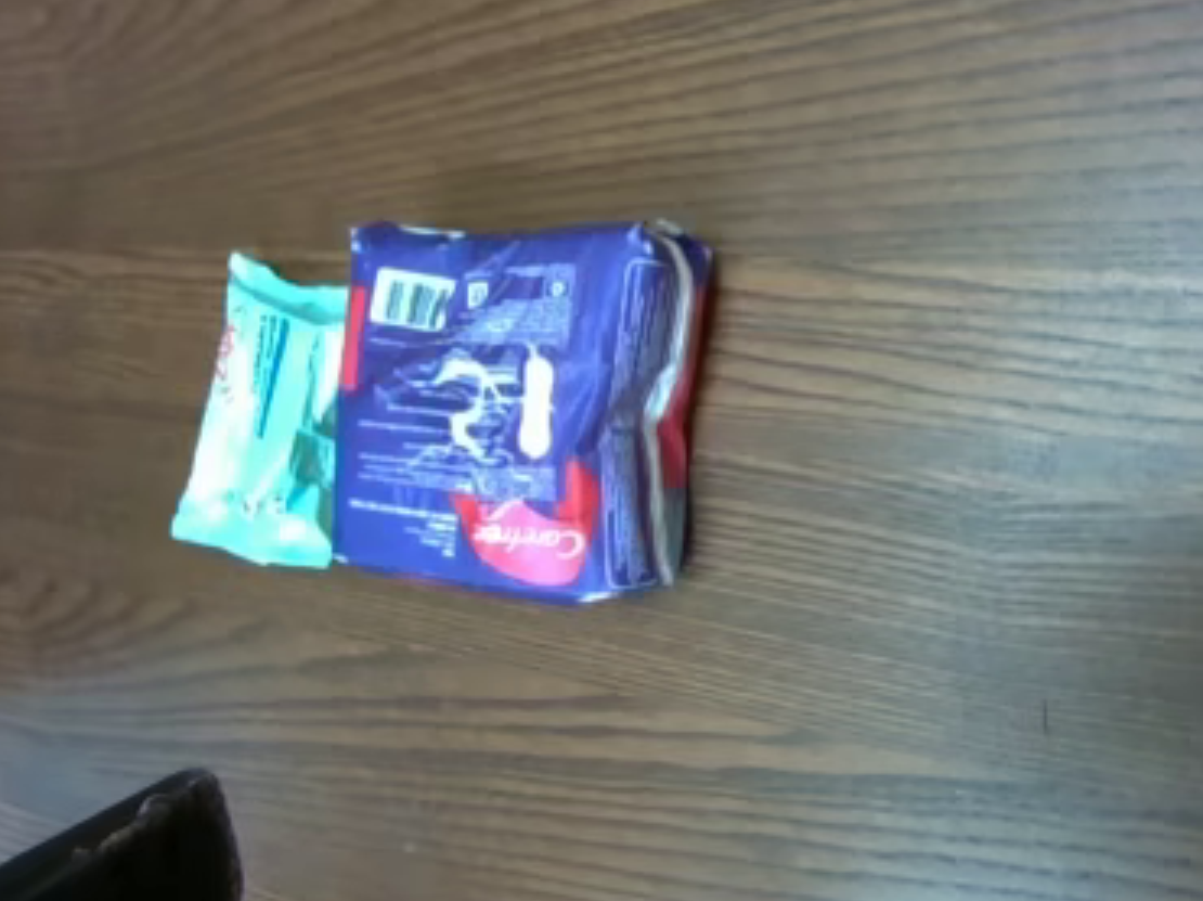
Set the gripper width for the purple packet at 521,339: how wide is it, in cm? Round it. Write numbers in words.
Twelve centimetres
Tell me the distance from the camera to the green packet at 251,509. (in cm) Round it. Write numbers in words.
Forty-three centimetres
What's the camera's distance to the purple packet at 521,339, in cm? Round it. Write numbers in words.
Thirty-five centimetres
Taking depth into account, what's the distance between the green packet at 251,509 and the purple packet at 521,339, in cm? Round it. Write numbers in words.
Sixteen centimetres
